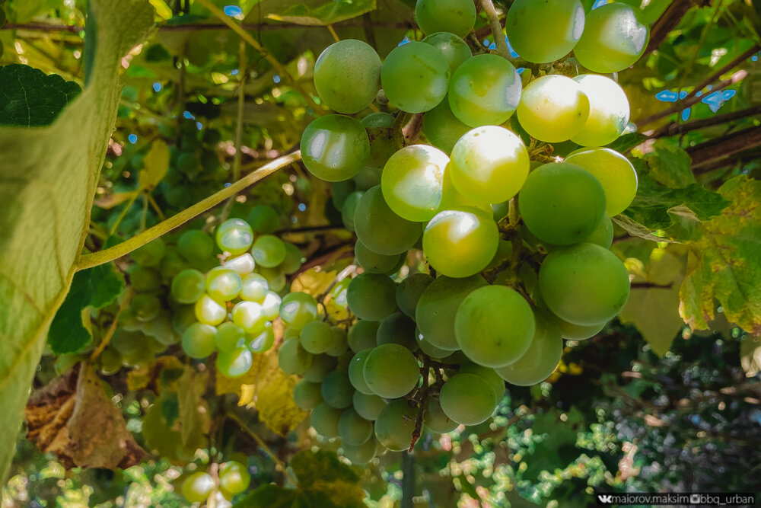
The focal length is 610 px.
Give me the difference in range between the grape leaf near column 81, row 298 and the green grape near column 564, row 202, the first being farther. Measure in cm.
~8 centimeters
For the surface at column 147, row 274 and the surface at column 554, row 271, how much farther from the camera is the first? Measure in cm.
~14 centimeters
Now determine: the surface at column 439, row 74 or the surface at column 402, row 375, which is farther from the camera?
the surface at column 402, row 375
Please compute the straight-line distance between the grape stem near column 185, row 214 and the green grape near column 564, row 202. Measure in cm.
~9 centimeters
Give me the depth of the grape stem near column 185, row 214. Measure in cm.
~15 centimeters
